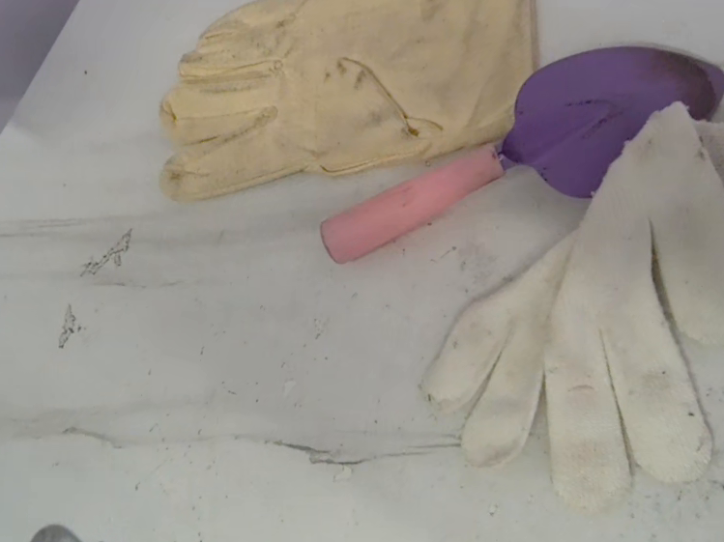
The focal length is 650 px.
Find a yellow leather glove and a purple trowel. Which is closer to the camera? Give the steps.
Yellow leather glove: at (357, 73), depth ≈ 40.0 cm
Purple trowel: at (589, 101), depth ≈ 31.8 cm
Depths: 31.8 < 40.0
Closer: purple trowel
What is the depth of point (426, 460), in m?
0.326
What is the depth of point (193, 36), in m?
0.481
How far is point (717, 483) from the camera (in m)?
0.275
